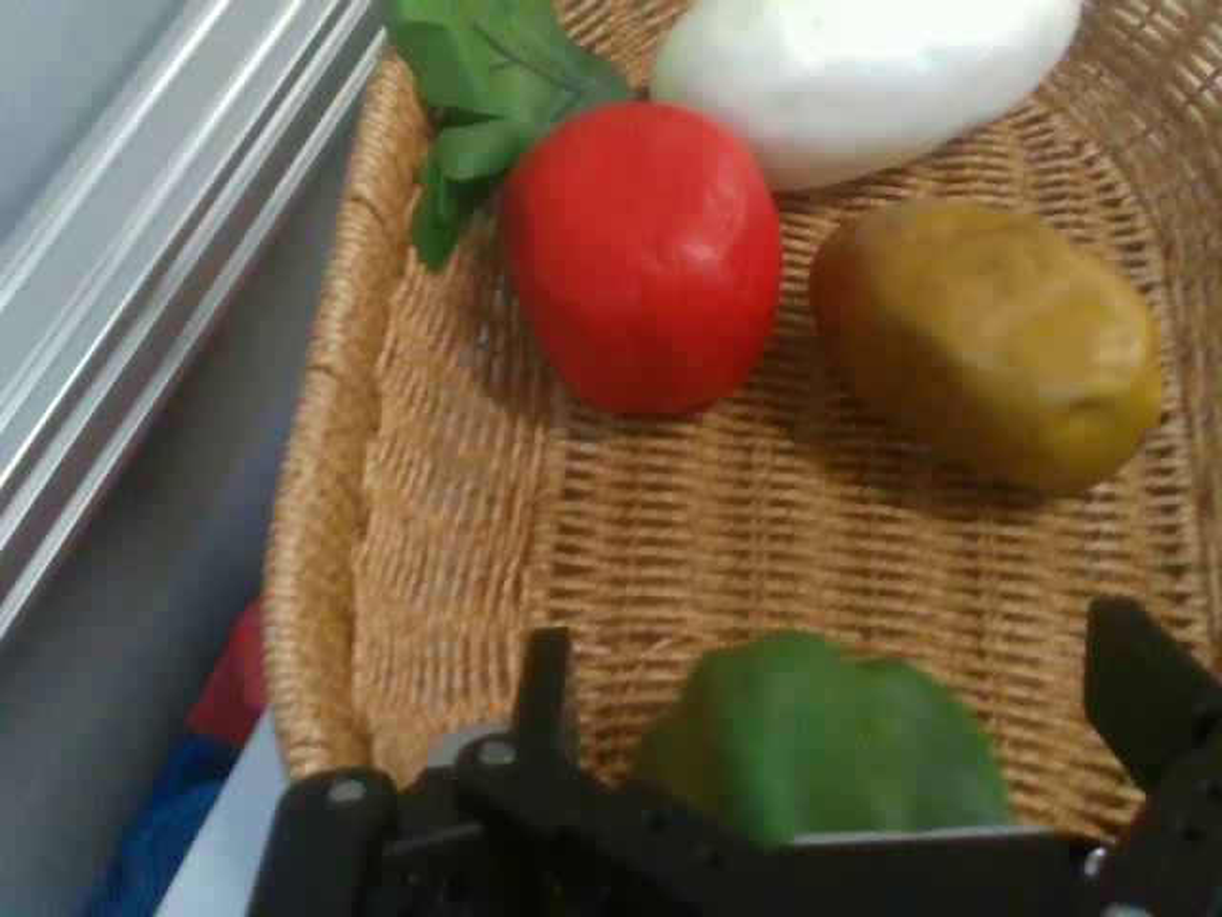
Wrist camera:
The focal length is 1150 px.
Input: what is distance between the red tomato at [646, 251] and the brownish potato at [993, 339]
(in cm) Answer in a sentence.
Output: The 3D distance between the red tomato at [646, 251] and the brownish potato at [993, 339] comes to 8.1 centimeters.
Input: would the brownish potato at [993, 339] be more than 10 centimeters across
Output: No
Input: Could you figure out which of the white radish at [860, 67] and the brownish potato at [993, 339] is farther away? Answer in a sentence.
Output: Between the white radish at [860, 67] and the brownish potato at [993, 339], the object deeper in the scene is the white radish.
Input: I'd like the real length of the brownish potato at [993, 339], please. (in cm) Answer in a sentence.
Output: Measured end to end, the brownish potato at [993, 339] is approximately 8.8 centimeters.
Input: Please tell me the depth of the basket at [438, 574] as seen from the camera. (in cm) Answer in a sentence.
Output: The basket at [438, 574] has a depth from the camera of 29.0 centimeters.
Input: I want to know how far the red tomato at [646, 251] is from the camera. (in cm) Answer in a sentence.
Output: The distance from the camera to the red tomato at [646, 251] is 26.9 centimeters.
